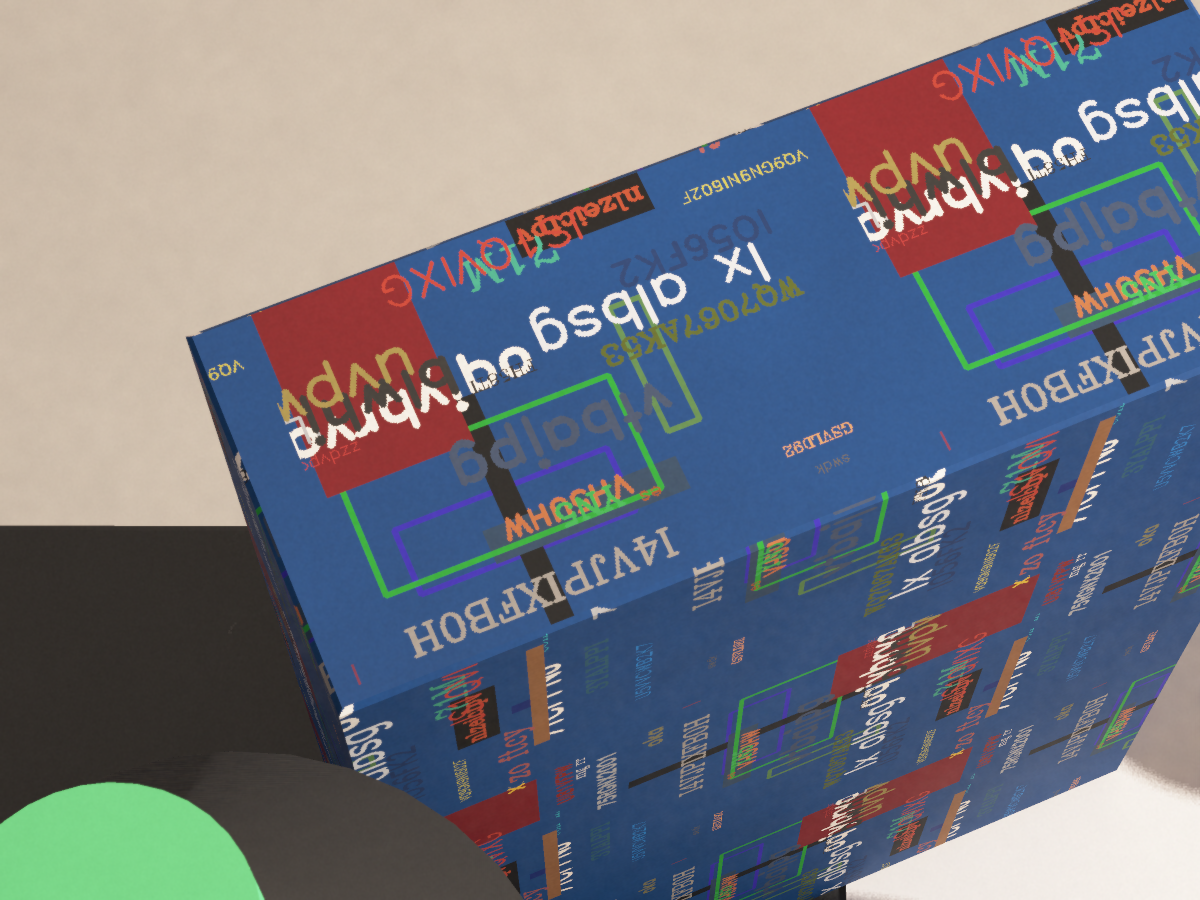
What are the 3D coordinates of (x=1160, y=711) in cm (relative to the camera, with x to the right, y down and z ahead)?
(12.3, 5.7, 57.6)

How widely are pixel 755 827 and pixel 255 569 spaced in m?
0.157

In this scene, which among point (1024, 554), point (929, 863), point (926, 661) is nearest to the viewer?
point (1024, 554)

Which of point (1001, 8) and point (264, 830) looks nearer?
point (264, 830)

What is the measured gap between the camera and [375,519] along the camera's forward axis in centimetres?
35.9

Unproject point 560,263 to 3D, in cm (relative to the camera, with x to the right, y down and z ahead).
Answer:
(-0.6, -2.7, 37.6)

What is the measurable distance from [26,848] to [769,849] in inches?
10.90

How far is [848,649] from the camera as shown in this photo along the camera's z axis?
0.414m

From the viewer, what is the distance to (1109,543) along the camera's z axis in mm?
422

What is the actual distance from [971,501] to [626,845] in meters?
0.116

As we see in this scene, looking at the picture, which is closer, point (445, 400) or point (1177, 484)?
point (445, 400)

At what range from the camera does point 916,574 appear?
0.395 meters

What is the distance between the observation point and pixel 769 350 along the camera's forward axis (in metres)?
0.370

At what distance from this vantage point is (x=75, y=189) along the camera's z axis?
172.2 centimetres

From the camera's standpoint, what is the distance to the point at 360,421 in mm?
366

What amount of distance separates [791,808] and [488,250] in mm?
153

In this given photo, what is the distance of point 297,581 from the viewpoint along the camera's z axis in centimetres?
35.6

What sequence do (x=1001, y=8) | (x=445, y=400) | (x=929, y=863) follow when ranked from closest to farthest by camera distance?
(x=445, y=400), (x=929, y=863), (x=1001, y=8)

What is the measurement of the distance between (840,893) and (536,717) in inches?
7.78

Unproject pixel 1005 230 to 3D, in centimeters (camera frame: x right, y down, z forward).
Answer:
(5.8, -3.2, 37.8)

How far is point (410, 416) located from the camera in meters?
0.366

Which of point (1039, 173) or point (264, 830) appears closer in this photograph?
point (264, 830)

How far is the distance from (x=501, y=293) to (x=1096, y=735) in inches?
8.36
